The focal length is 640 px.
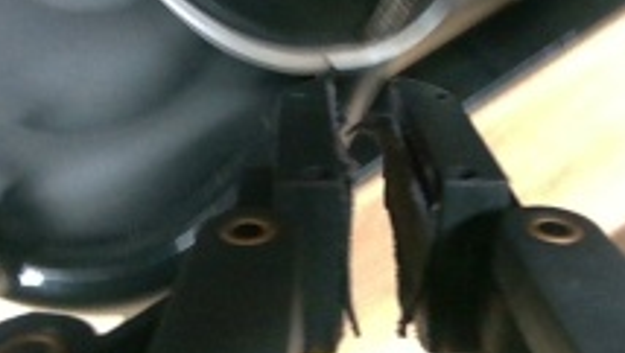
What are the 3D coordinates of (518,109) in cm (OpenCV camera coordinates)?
(8.4, -2.7, 25.6)

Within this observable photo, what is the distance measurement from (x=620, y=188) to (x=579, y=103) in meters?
0.037

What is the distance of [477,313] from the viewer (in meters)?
0.087

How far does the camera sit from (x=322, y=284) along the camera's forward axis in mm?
85

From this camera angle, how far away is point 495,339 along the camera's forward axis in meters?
0.082

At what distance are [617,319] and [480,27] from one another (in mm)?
212

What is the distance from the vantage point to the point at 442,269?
0.279ft

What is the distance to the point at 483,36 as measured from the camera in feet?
0.837

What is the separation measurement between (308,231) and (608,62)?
0.220 metres

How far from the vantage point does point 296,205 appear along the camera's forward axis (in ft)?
0.277

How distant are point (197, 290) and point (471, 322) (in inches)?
1.58

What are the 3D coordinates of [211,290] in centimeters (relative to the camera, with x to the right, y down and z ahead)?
(-1.1, 1.2, 6.8)

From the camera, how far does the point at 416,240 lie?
0.295 feet

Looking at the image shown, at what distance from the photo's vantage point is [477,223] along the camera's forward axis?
83 mm

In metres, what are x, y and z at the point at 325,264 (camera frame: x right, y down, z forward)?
(0.002, 0.012, 0.085)

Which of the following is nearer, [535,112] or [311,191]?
[311,191]

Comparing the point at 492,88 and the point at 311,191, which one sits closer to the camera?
the point at 311,191

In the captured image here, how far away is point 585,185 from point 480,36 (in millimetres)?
72

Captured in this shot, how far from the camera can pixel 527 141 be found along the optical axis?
0.253m

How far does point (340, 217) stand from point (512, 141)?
0.186 metres
